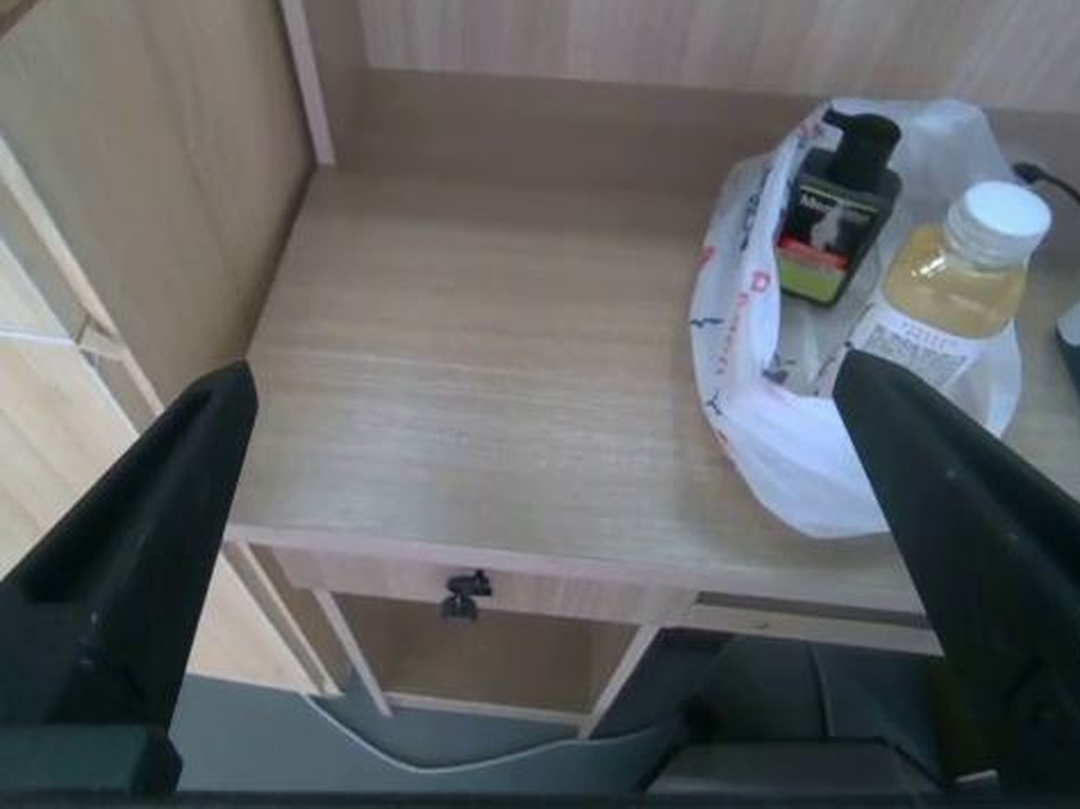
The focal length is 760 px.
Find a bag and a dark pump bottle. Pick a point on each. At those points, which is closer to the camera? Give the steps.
Bag: at (762, 335), depth ≈ 41.0 cm
Dark pump bottle: at (844, 185), depth ≈ 47.7 cm
Compare the depths: 41.0 < 47.7
Closer to the camera: bag
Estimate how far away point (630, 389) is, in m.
0.51
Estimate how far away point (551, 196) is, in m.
0.62
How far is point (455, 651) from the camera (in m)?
1.00
